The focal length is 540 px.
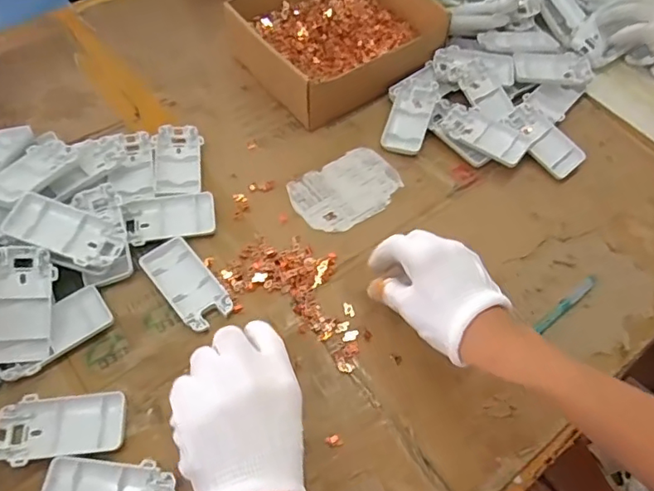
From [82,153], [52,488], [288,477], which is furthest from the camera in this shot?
[82,153]

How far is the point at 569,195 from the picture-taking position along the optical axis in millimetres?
573

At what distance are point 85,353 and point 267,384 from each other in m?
0.212

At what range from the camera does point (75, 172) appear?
545 mm

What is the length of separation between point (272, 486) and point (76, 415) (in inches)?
7.95

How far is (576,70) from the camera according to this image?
0.637 m

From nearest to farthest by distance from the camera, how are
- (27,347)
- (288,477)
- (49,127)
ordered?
(288,477) < (27,347) < (49,127)

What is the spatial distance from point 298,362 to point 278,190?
0.187 m

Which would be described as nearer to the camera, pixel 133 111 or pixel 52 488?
pixel 52 488

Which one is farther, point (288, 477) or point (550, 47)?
point (550, 47)

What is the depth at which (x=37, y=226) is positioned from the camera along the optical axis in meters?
0.477

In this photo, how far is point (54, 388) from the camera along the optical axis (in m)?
0.451

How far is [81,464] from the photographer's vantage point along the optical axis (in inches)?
16.47

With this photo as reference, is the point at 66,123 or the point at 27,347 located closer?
the point at 27,347

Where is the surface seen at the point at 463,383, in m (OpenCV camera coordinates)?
(0.118, 0.119, 0.462)

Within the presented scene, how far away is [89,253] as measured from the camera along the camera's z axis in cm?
48.4

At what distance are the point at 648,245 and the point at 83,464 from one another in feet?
1.826

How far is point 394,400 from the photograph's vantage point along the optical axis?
45.6 centimetres

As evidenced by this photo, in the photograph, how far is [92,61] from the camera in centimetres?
66.0

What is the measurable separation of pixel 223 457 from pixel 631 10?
2.194 feet

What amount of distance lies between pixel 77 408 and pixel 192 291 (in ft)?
0.430

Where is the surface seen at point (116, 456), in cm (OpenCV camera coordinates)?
(-16.2, 16.3, 42.3)

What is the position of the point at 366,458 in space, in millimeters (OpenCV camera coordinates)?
(32, 170, 430)
